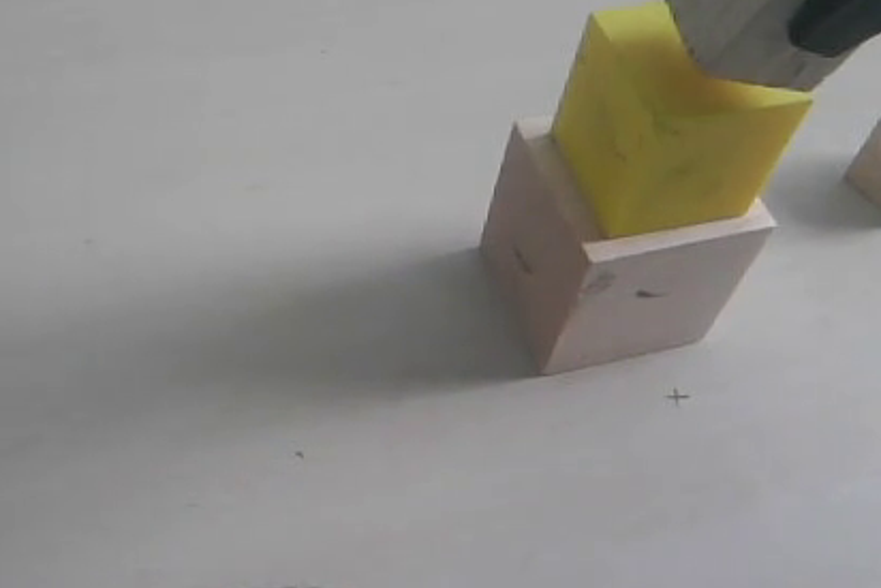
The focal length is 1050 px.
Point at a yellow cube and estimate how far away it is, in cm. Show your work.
Location: (668, 144)
Edges: (569, 77), (757, 196)
Size in the image = sqrt((757 - 569)**2 + (196 - 77)**2) = 222 px
Real size ~ 8.4 cm
Distance from the camera = focal length * real size / size in the image = 1050 * 8.4 / 222 = 39.7 cm
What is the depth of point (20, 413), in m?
0.447
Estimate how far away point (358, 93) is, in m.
0.563
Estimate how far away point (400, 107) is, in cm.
55.8
